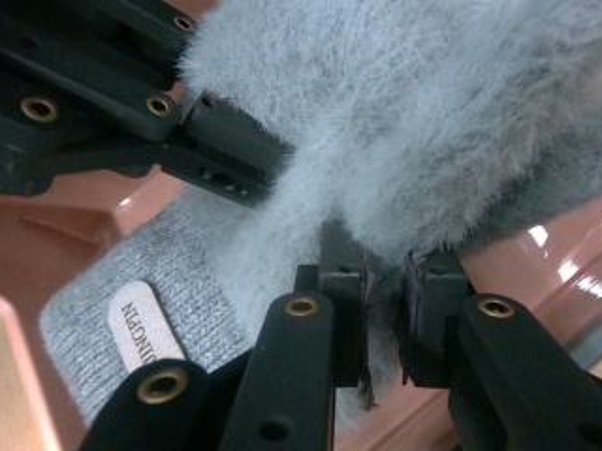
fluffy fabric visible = true
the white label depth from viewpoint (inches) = 4.4
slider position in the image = not in view
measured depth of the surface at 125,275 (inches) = 5.1
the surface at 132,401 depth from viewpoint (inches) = 2.2
